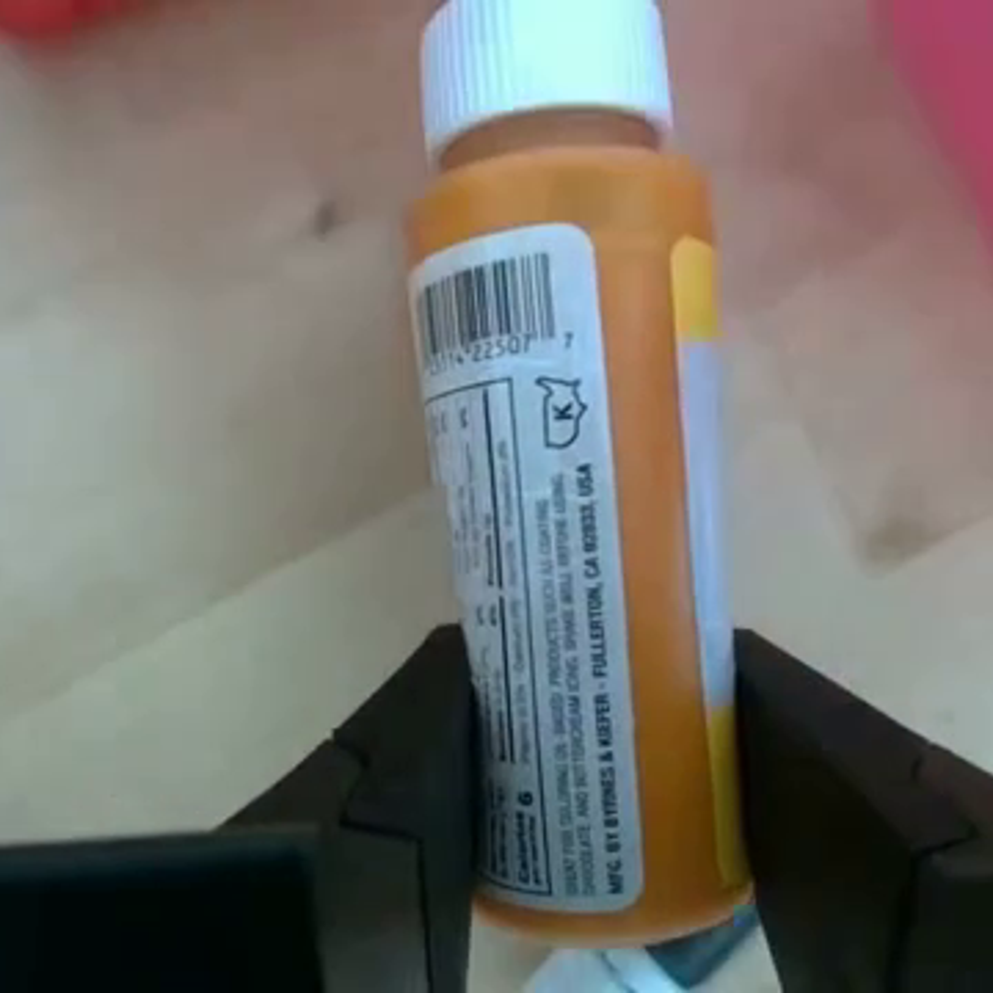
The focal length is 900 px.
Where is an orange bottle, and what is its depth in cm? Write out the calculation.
Pixel: (569, 473)
Endpoints: (436, 480), (717, 464)
Span in the image = sqrt((717 - 436)**2 + (480 - 464)**2) = 281 px
Real span ~ 2.8 cm
Distance = focal length * real span / span in the image = 900 * 2.8 / 281 = 9.0 cm
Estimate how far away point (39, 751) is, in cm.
12.0
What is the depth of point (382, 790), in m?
0.067
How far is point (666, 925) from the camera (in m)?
0.085
